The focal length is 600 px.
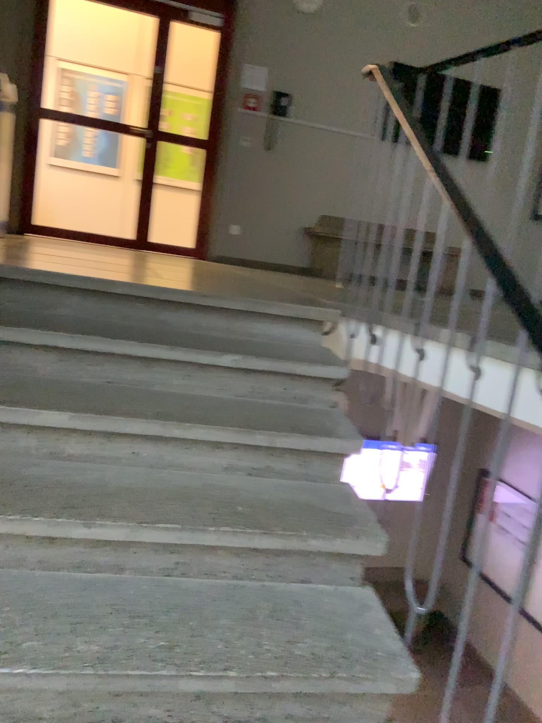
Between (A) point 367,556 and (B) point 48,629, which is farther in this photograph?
(A) point 367,556

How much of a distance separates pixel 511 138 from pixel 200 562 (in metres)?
1.60

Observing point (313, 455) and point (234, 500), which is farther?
point (313, 455)

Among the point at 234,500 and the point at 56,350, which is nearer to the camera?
the point at 234,500

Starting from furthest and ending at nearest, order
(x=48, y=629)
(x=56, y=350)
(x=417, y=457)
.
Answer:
(x=56, y=350) → (x=417, y=457) → (x=48, y=629)

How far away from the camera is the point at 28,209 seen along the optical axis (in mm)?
4156

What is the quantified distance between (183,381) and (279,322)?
509 millimetres

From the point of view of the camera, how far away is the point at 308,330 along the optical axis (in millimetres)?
2326

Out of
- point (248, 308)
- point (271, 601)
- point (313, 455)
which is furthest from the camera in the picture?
point (248, 308)

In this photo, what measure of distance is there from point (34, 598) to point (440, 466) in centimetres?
95

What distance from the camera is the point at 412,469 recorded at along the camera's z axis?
5.14 feet

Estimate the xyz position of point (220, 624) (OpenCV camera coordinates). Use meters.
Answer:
(-0.11, 0.61, 1.36)

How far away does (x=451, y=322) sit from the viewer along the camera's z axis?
1.80m

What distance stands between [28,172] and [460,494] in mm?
3763

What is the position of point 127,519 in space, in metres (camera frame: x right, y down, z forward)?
(-0.35, 0.41, 1.47)

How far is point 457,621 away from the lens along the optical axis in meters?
1.24

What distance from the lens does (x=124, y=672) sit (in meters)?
1.21

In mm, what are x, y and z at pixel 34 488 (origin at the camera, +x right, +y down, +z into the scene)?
(-602, 344, 1536)

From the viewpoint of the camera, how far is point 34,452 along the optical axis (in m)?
1.68

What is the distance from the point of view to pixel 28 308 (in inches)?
83.5

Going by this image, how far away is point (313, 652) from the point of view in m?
1.32

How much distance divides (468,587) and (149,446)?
3.16 ft

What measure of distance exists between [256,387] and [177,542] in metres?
0.69
